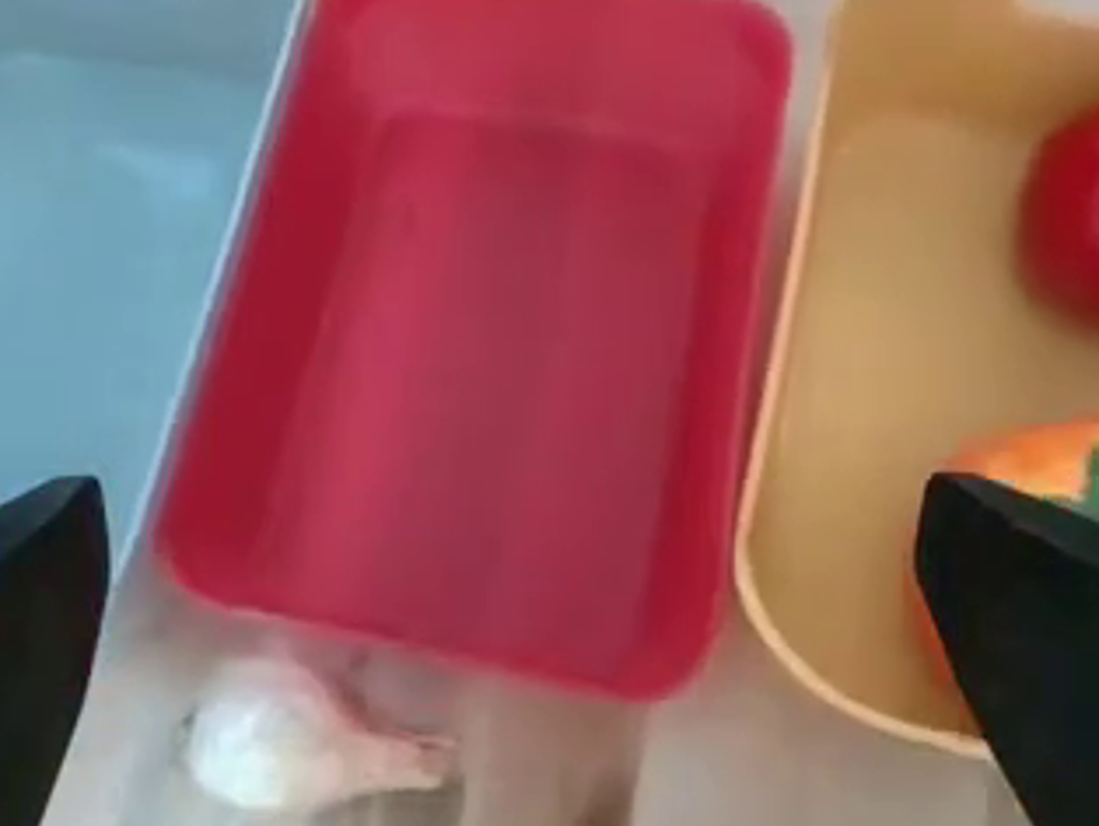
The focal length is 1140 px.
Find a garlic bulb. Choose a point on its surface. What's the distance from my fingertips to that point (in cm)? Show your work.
Where the fingertips would meet: at (515, 536), depth ≈ 11.0 cm
Garlic bulb: at (285, 750), depth ≈ 26.6 cm
Forward = object depth - fingertip depth = 26.6 - 11.0 = 15.6 cm
Right of the fingertips ≈ -3.9 cm
Down from the fingertips ≈ 7.8 cm
Distance = sqrt(forward^2 + right^2 + down^2) = sqrt(15.6^2 + (-3.9)^2 + 7.8^2) = 17.9 cm
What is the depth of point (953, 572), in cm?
10.0
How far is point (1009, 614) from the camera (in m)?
0.092
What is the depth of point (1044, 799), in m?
0.088
